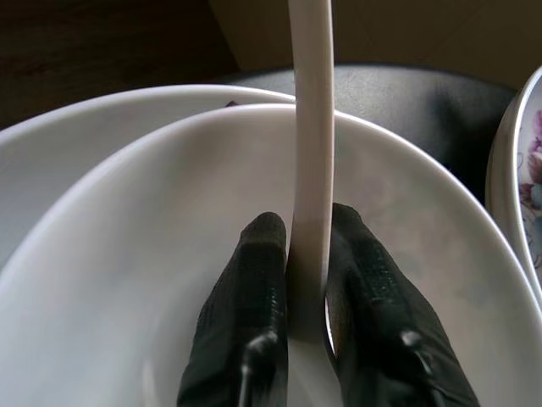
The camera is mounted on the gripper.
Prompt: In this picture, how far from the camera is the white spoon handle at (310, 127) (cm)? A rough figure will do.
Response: approximately 8 cm

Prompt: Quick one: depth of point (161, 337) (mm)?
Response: approximately 107 mm

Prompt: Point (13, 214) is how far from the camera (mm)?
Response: approximately 98 mm

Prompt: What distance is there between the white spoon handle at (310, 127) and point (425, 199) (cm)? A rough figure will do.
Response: approximately 7 cm

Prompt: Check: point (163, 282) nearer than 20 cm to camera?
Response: yes

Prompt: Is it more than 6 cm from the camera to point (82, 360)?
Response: yes

